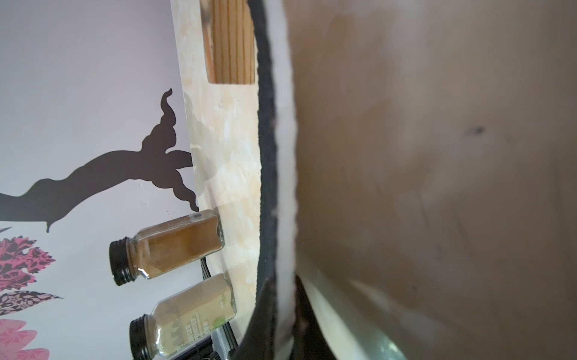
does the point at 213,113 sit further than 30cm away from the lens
no

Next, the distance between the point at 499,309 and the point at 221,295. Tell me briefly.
Somewhere around 26.1cm.

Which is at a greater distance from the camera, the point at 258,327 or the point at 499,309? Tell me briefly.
Looks like the point at 258,327.

